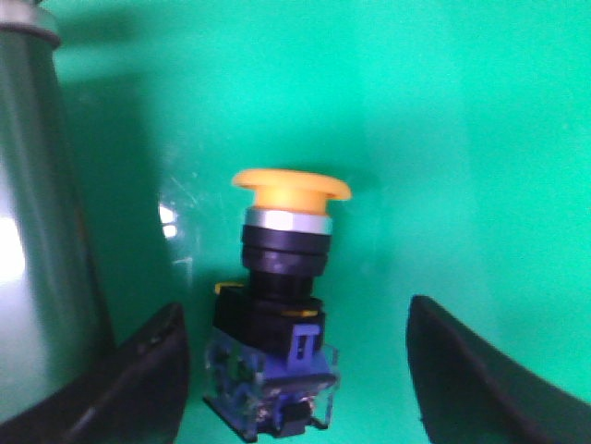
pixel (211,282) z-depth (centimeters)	15.0
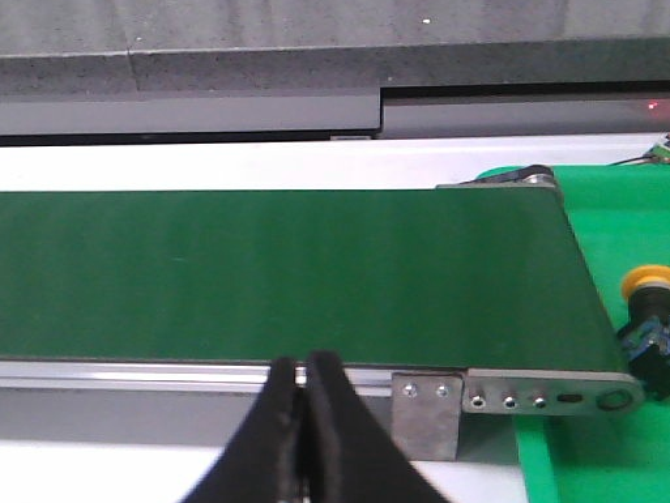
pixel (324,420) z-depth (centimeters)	9.0
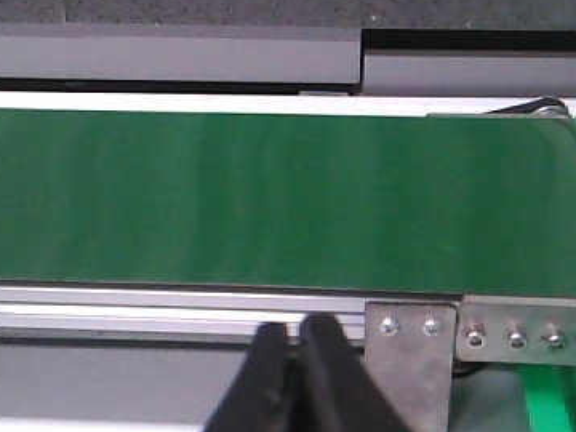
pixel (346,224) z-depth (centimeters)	33.7
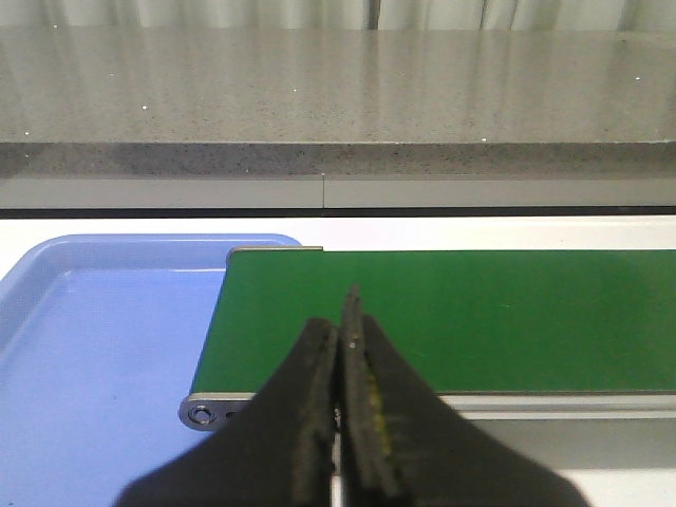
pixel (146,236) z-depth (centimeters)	51.4
